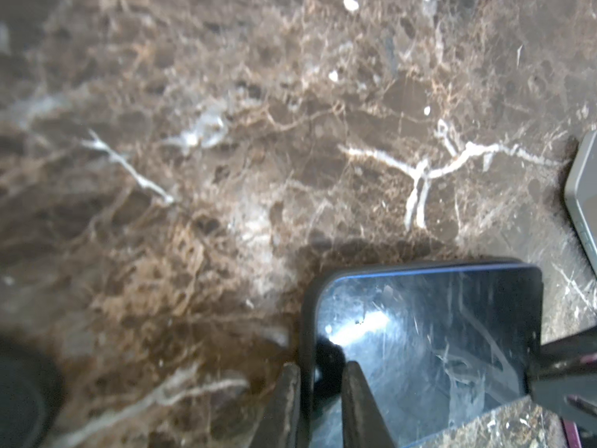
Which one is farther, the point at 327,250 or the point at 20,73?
the point at 327,250

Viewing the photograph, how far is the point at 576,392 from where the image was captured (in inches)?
4.76

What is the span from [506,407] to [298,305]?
0.167 metres

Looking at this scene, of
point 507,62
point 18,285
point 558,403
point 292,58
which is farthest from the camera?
point 507,62

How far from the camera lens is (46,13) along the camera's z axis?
0.072 m

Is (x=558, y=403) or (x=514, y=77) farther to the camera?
(x=514, y=77)

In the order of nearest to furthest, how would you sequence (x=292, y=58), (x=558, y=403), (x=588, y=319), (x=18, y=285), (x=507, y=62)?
(x=18, y=285) → (x=292, y=58) → (x=558, y=403) → (x=507, y=62) → (x=588, y=319)

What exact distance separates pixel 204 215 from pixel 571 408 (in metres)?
0.197

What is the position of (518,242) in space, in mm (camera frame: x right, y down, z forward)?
(146, 12, 163)

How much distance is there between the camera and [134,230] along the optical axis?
0.260 feet

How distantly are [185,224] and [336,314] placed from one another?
0.187 ft

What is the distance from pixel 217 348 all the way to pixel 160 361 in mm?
16

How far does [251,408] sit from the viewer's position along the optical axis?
0.092 metres

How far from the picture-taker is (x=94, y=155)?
0.249 feet

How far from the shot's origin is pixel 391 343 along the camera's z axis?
0.102m

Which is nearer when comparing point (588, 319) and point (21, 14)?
point (21, 14)

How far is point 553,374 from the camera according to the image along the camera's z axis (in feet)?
0.418

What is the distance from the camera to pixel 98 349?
76mm

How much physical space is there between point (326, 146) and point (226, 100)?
0.129 ft

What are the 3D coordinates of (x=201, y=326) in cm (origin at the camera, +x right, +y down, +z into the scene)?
(-3.0, 3.1, 8.6)

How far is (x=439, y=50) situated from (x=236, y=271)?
142 mm

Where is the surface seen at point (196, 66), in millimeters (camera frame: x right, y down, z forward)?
(-31, -46, 86)

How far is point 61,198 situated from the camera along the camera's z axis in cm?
7.3
